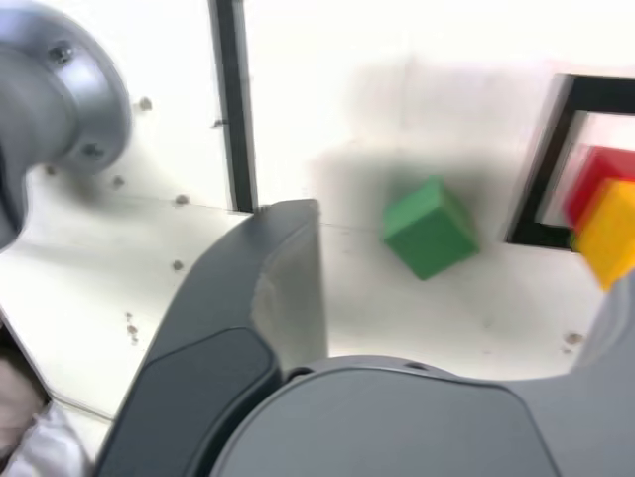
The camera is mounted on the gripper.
Input: Report the depth value at the surface at (x=499, y=251). [m]
Output: 0.261
Input: In the actual world, the surface at (x=27, y=51) is how far from the surface at (x=499, y=251)? [m]
Output: 0.317
Input: Determine whether the surface at (x=527, y=284) is positioned farther from the camera than the surface at (x=27, y=51). (Y/N)
Output: Y
